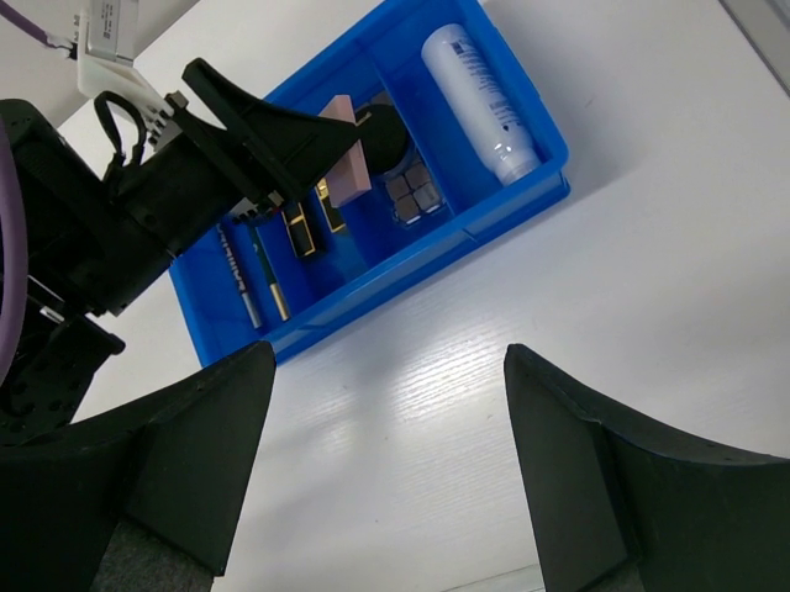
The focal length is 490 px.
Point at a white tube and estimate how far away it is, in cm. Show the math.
Pixel: (495, 130)
Edge pixels: (456, 117), (501, 91)
Size in the image = √((501 − 456)² + (117 − 91)²) = 52 px
Real size ≈ 4.1 cm
Distance from the camera = focal length × real size ÷ size in the image = 490 × 4.1 ÷ 52 = 38.6 cm
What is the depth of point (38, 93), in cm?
62.1
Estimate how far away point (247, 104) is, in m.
0.299
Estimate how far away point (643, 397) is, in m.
0.363
